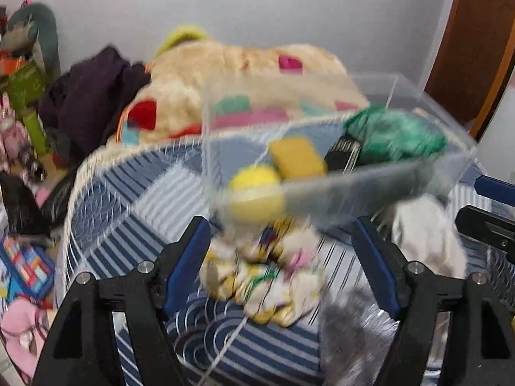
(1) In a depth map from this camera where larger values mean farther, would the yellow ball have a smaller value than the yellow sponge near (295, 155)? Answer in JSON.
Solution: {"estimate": "yes"}
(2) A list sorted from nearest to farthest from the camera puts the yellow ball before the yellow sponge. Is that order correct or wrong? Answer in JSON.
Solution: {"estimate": "correct"}
